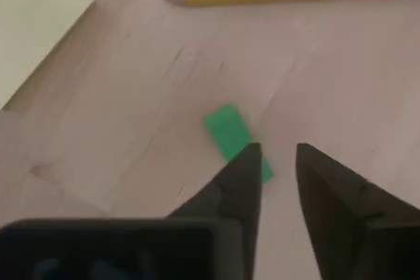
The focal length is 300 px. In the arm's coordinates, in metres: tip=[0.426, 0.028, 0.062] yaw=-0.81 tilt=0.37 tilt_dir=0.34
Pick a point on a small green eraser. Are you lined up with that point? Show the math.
Small green eraser: pixel (231, 133)
Going straight down, the gripper lands at: (244, 138)
Offset right in the picture ≈ -0.008 m
Offset up in the picture ≈ 0.002 m
Picture right, in the arm's axes = (cos(yaw), sin(yaw)) = (cos(-0.81), sin(-0.81)) = (0.689, -0.724)
Picture up, in the arm's axes = (-sin(yaw), cos(yaw)) = (0.724, 0.689)
Move = offset right × picture right + offset up × picture up = -0.008 × (0.689, -0.724) + 0.002 × (0.724, 0.689) = (-0.004, 0.007) m
New position = tip + move = (0.426, 0.028) + (-0.004, 0.007) = (0.422, 0.035) m
Distance to move = √((-0.004)² + 0.007²) = 0.008 m
Lined up (within 0.02 m)? 0.008 < 0.02, so yes
